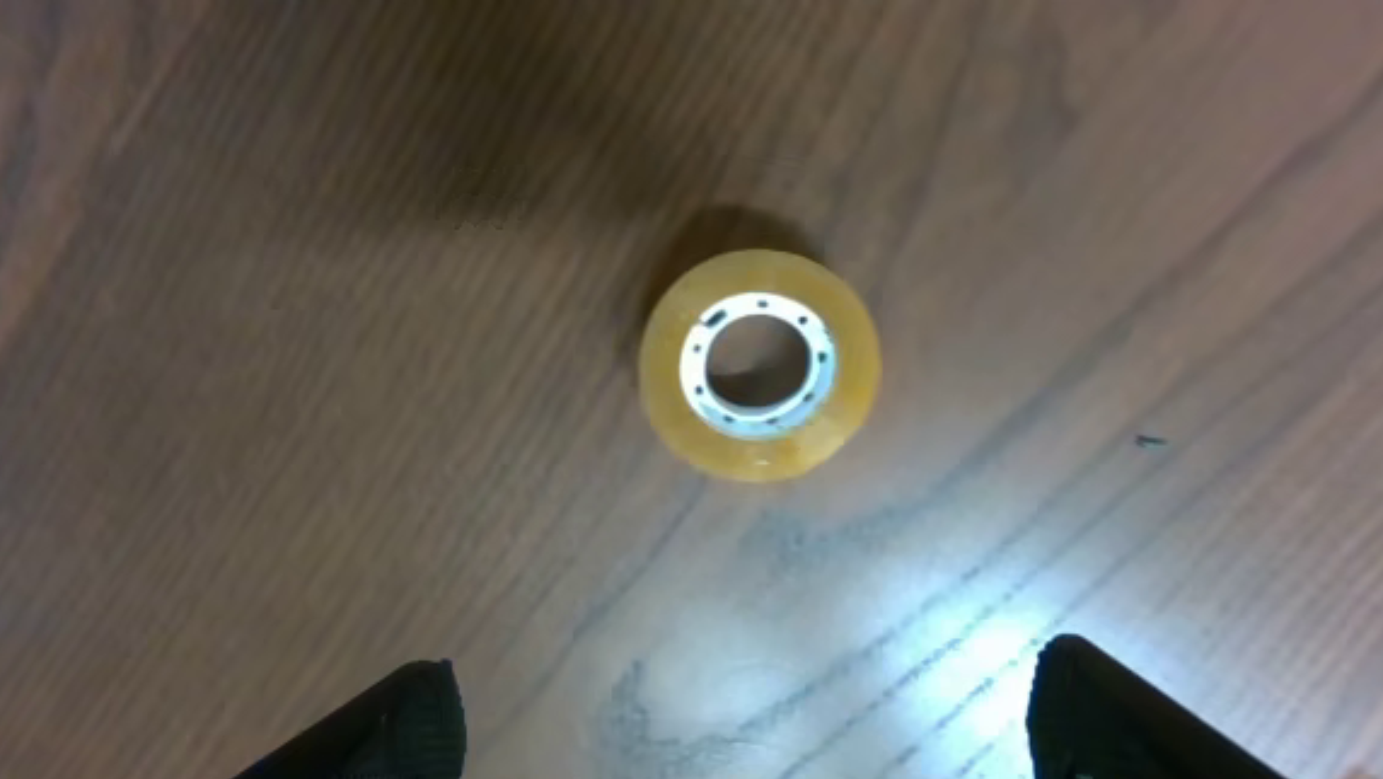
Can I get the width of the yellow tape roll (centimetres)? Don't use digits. Five centimetres.
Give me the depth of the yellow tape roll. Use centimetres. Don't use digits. Nineteen centimetres.
